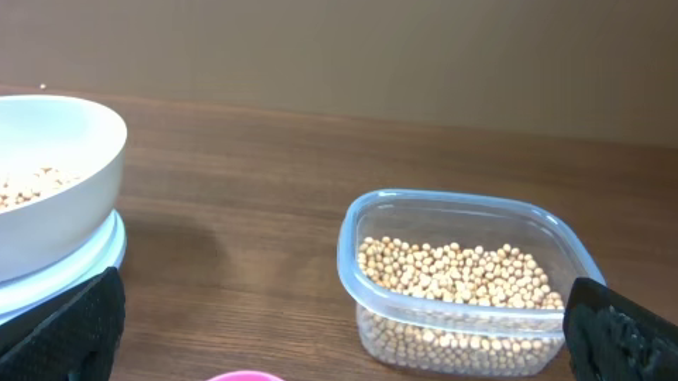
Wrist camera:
Under 60 cm from my fingertips to the bowl at (10, 133)? Answer yes or no.
yes
